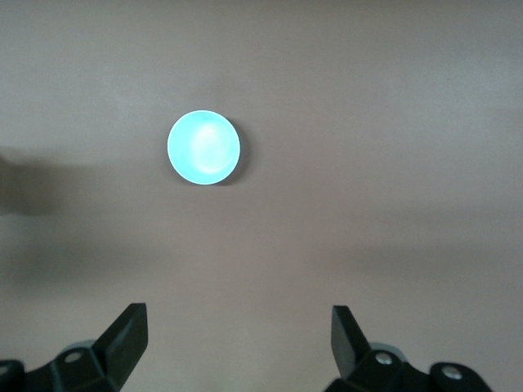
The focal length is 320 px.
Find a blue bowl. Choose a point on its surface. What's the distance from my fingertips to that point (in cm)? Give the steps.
Where the fingertips would meet: at (242, 312), depth ≈ 16.4 cm
Blue bowl: at (204, 147), depth ≈ 54.8 cm
Ahead = object depth - fingertip depth = 54.8 - 16.4 = 38.4 cm
Right of the fingertips ≈ -9.1 cm
Down from the fingertips ≈ -14.6 cm
Straight-line distance = √(ahead² + right² + down²) = √(38.4² + (-9.1)² + (-14.6)²) = 42.1 cm
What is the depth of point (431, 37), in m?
0.50
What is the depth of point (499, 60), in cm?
50.4
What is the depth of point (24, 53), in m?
0.55
